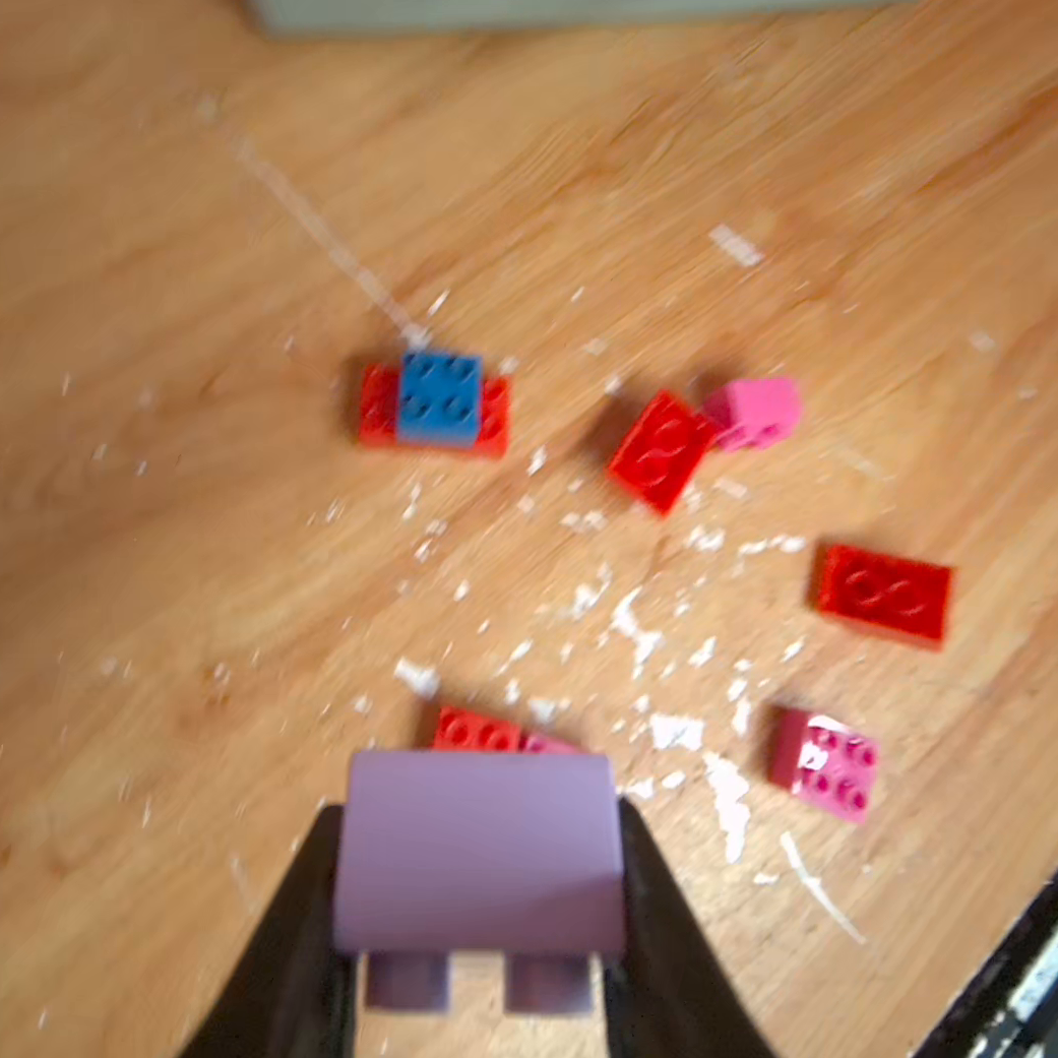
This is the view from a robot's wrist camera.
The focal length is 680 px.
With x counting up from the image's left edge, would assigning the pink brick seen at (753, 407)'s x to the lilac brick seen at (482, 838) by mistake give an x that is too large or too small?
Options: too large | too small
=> too large
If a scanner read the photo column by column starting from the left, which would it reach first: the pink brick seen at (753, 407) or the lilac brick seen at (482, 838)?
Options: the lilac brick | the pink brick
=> the lilac brick
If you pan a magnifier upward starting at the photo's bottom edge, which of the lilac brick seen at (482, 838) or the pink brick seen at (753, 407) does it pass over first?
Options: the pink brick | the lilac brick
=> the lilac brick
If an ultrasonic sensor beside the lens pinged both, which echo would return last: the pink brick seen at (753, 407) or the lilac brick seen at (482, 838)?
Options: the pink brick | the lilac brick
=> the pink brick
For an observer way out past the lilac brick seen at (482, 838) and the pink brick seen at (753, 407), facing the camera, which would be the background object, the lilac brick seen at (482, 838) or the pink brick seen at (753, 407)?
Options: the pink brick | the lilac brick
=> the lilac brick
